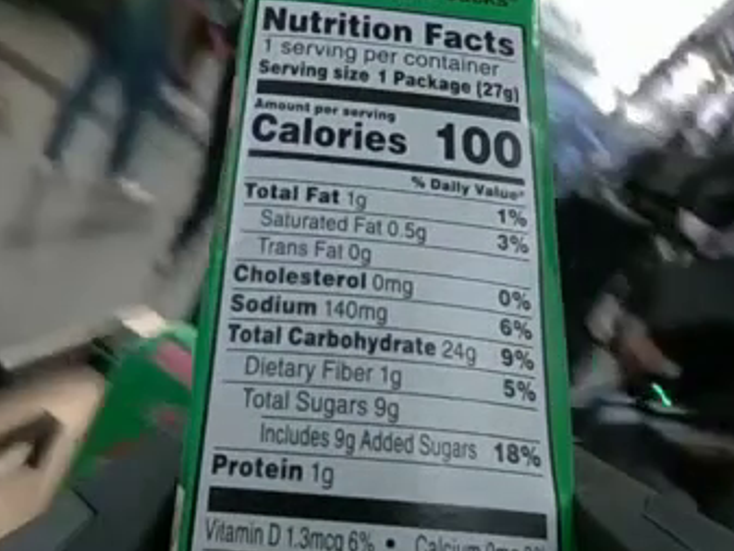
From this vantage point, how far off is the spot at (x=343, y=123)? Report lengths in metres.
0.096 m
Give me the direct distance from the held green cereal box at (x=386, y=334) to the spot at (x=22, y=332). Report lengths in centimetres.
260.7 cm
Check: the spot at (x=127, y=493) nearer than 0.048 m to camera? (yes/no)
no
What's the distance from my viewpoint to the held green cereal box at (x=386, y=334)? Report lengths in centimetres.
8.8 cm
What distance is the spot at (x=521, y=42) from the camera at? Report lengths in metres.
0.108 m
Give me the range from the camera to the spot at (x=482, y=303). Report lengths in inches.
3.6 in
